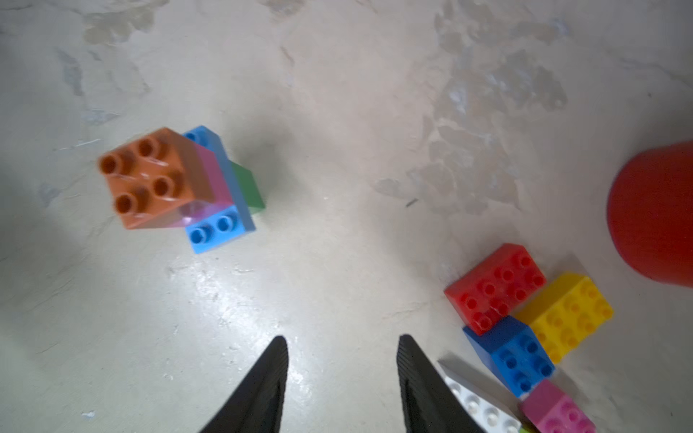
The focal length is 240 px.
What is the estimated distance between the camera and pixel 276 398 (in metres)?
0.083

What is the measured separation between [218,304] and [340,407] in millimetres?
126

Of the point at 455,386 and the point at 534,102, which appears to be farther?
the point at 534,102

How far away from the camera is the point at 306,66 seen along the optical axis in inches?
8.00

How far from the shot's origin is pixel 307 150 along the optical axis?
0.201 m

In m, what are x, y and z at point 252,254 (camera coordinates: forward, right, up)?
(0.200, -0.074, -0.031)

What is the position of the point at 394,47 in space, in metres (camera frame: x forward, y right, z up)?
(0.205, 0.044, 0.131)

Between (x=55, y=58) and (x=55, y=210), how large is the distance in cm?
11.7

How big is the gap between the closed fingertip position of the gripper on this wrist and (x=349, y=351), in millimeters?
118

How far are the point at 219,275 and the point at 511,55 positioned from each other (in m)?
0.298

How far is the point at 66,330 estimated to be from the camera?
0.641 ft

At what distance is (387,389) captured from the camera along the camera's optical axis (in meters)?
0.200

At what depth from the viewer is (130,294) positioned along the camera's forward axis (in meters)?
0.197

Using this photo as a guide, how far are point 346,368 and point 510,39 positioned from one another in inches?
11.51

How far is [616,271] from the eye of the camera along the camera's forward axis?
20.1cm

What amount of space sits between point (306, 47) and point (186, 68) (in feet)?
0.332

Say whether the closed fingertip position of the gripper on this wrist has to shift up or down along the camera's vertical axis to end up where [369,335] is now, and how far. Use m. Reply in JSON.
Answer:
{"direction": "down", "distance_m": 0.042}

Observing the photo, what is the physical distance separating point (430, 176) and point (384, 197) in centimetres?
4.1

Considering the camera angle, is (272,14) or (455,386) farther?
(272,14)

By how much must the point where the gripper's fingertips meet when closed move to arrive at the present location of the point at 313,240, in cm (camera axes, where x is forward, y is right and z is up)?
(10.6, -2.4, 3.1)

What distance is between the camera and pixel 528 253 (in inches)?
7.93

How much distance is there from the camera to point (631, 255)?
194mm

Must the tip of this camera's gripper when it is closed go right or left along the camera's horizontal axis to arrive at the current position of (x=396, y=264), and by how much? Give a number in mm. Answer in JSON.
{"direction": "right", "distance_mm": 44}

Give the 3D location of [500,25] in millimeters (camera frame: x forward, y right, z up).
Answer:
(207, 135, 150)

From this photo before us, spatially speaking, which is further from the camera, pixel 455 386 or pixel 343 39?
pixel 343 39
